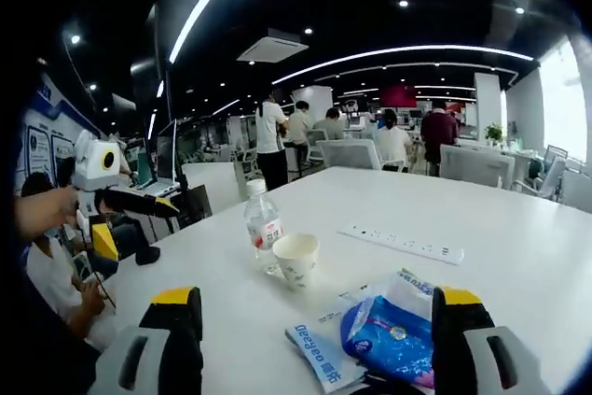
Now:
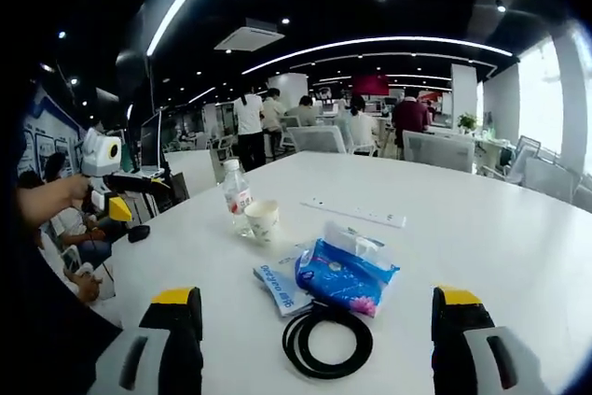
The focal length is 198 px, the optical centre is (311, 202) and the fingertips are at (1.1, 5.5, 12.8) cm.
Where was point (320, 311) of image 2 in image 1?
[375, 386]
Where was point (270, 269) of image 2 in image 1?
[308, 330]
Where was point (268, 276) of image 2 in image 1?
[307, 342]
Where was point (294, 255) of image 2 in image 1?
[338, 309]
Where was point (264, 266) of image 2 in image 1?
[299, 326]
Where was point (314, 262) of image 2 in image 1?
[371, 327]
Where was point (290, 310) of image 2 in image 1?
[336, 387]
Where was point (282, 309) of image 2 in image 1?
[325, 386]
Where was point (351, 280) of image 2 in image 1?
[419, 351]
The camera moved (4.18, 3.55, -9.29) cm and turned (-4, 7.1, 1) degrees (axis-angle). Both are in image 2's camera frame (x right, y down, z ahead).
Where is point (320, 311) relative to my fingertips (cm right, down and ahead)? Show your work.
Same point in image 1: (375, 386)
Lens distortion: too large to triangulate
Depth: about 25.1 cm
Right of the camera: about 1.2 cm
Down from the camera: about 15.5 cm
From the fingertips = (right, down, depth) - fingertips = (1.2, 15.5, 25.1) - (1.1, 5.5, 12.8) = (0.1, 10.0, 12.3) cm
Between the fingers? no
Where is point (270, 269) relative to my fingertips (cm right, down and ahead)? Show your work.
Same point in image 1: (308, 330)
Lens distortion: too large to triangulate
Depth: about 31.8 cm
Right of the camera: about -7.0 cm
Down from the camera: about 11.4 cm
From the fingertips = (right, down, depth) - fingertips = (-7.0, 11.4, 31.8) - (1.1, 5.5, 12.8) = (-8.1, 5.9, 19.0) cm
Between the fingers? no
